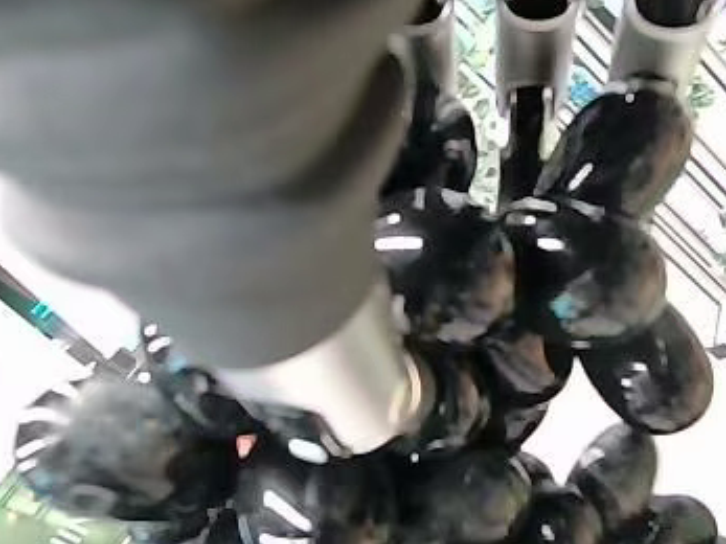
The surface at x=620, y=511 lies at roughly 14 cm from the camera.
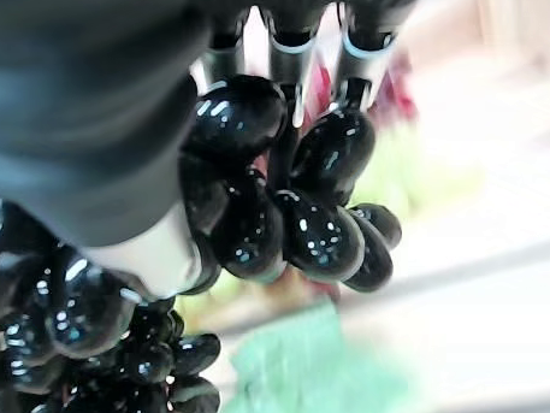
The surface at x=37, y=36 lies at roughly 4 cm from the camera.
